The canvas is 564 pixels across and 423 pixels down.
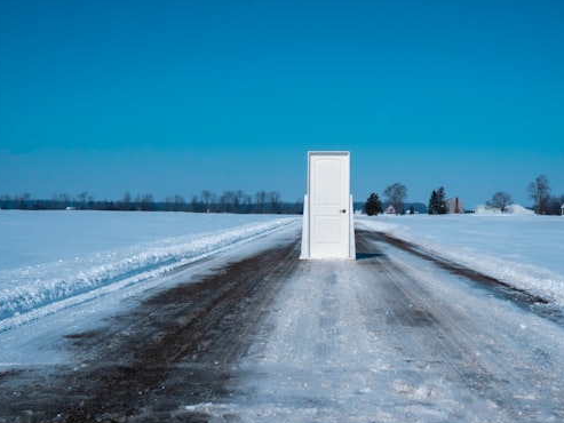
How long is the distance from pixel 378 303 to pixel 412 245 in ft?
53.0

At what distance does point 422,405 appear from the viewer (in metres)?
3.75

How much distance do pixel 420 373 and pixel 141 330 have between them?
3474mm

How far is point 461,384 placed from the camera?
166 inches

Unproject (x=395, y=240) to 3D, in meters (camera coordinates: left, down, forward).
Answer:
(-5.86, 1.52, 26.96)

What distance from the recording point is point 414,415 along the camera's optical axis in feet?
11.6

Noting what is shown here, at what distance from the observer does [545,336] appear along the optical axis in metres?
5.96

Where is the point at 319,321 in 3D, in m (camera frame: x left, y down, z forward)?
(-0.50, 1.43, 6.86)

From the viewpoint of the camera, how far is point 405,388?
162 inches

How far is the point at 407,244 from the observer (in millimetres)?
24473

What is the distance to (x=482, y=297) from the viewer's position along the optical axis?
8.92 meters

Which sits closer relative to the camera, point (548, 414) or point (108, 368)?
point (548, 414)

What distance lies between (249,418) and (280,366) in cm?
128

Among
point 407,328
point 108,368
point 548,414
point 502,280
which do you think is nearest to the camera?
point 548,414

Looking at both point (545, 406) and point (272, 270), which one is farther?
point (272, 270)

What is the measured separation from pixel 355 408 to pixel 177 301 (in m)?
5.47

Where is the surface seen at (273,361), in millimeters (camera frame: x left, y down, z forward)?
(65, 1413, 5027)

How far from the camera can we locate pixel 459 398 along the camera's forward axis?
12.7 feet

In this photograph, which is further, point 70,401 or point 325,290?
point 325,290

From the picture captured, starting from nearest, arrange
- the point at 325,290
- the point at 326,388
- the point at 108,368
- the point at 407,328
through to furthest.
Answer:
the point at 326,388
the point at 108,368
the point at 407,328
the point at 325,290

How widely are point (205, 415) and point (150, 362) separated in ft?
5.12

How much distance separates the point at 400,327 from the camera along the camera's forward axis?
648 cm

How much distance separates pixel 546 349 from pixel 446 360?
4.19 feet
